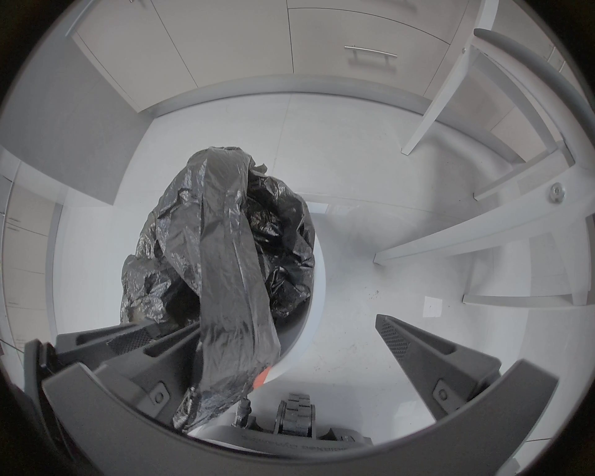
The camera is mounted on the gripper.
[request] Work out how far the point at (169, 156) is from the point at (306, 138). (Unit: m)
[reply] Somewhere around 0.529 m.
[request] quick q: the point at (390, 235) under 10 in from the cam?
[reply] No.
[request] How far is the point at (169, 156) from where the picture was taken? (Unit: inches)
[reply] 19.0 in, roughly.
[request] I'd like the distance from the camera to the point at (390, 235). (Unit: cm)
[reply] 38.2 cm, roughly.
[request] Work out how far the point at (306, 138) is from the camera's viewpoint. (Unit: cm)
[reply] Estimated at 45.1 cm.
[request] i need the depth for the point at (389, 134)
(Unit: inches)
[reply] I'd say 17.5 in.
